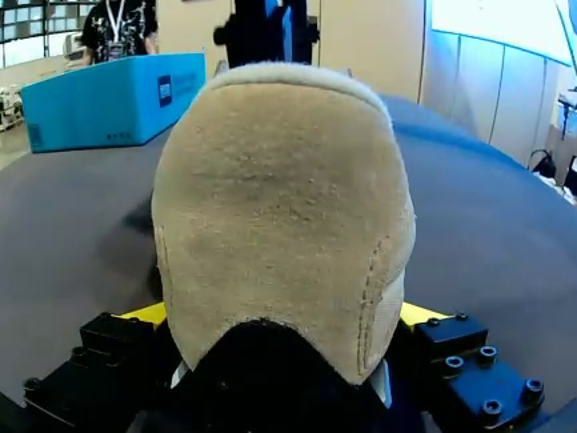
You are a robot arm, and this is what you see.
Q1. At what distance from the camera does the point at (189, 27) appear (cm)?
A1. 204.2 cm

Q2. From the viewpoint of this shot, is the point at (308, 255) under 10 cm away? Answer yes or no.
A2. yes

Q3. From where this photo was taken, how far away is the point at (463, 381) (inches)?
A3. 2.1 in

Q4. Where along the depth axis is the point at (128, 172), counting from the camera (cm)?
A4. 30.0 cm

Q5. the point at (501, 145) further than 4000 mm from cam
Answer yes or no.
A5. no

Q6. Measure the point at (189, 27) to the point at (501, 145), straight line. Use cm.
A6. 308.6 cm

